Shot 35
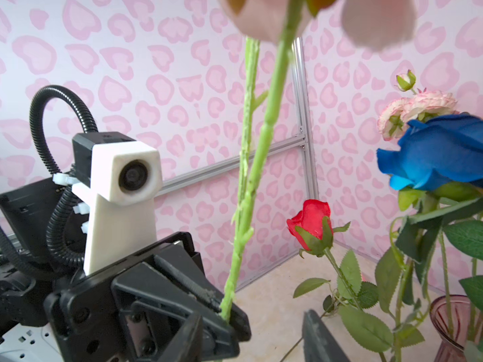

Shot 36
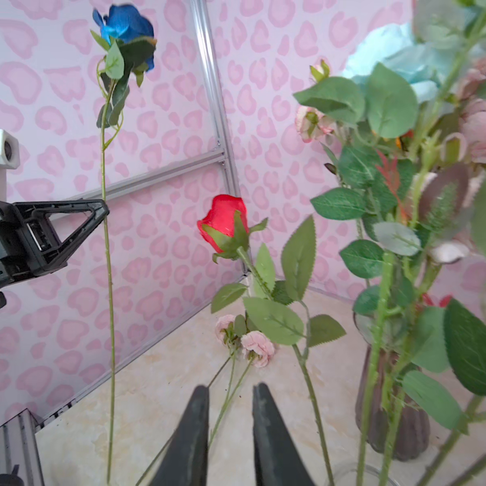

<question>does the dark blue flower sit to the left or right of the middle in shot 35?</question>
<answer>right</answer>
